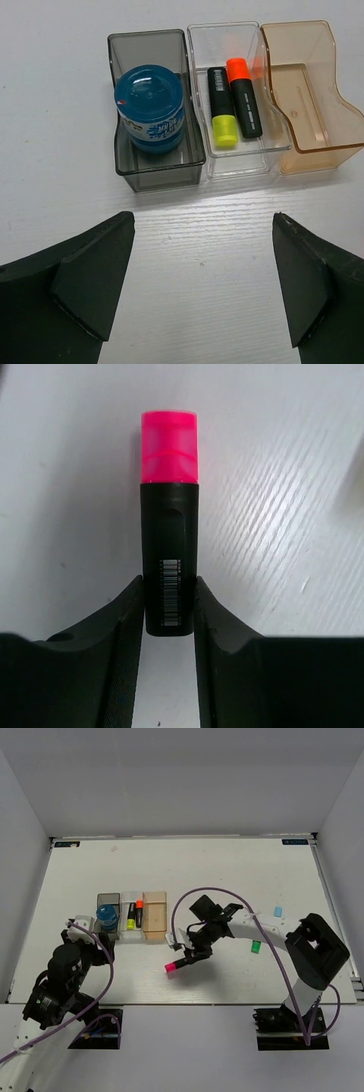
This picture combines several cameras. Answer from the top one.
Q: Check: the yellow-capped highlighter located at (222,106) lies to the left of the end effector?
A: No.
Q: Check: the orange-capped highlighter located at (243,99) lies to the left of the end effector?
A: No.
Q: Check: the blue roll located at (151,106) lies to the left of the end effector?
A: Yes.
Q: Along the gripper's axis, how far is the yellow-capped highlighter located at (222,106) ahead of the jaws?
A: About 20.6 centimeters, forward only.
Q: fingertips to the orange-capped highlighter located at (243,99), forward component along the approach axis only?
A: About 21.8 centimeters along the axis.
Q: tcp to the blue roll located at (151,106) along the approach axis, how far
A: Roughly 14.8 centimeters.
